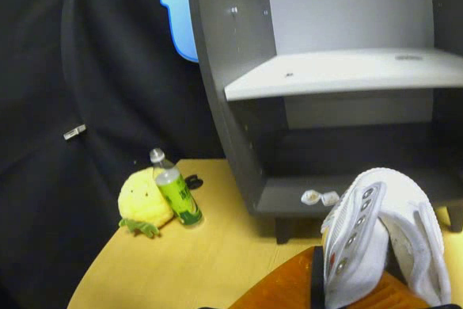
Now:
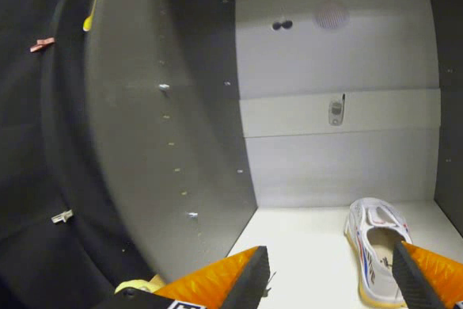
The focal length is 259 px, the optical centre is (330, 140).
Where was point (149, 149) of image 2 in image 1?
out of view
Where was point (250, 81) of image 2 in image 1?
out of view
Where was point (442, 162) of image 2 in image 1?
[434, 14]
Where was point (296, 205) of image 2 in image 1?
[313, 51]
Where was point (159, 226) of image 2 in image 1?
[215, 3]
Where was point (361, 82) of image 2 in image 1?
out of view
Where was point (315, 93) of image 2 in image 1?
out of view
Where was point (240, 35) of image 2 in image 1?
out of view
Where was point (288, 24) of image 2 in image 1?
out of view
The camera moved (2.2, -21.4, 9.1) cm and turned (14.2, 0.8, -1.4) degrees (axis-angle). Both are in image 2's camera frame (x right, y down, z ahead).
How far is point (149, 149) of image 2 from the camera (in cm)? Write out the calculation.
In image 1: out of view, so can't triangulate
Depth by eye ≈ 19.5 cm
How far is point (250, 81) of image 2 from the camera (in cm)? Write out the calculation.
In image 1: out of view, so can't triangulate
Depth by eye ≈ 39.8 cm
